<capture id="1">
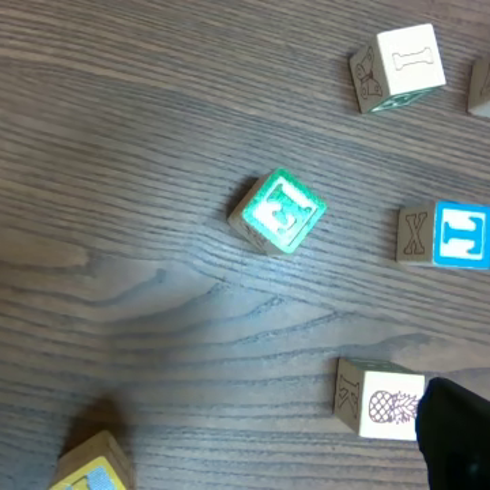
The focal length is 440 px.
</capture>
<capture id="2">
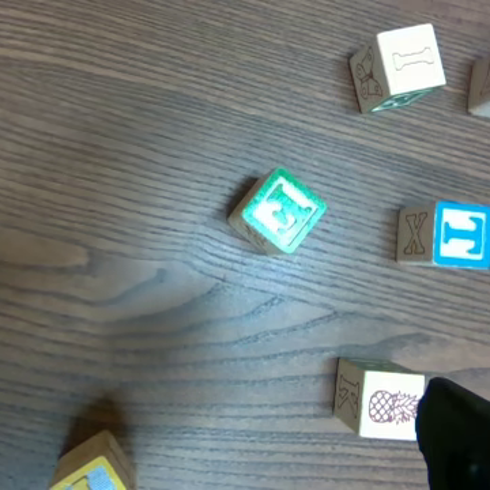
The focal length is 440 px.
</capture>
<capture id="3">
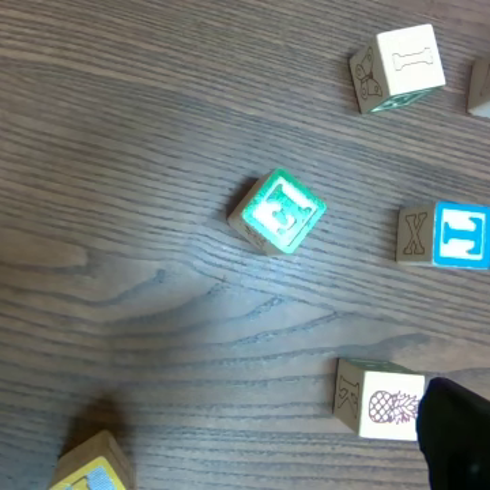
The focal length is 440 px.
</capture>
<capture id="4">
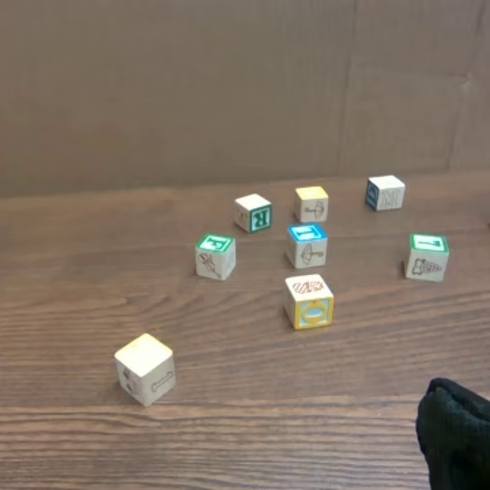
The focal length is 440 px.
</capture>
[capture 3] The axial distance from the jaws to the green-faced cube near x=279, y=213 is 11.7 cm.
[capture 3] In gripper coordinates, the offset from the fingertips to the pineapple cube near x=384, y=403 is 9.3 cm right, 8.2 cm down and 8.0 cm forward.
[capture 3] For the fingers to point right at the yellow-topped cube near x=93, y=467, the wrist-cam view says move down.
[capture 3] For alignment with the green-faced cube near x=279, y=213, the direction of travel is right.
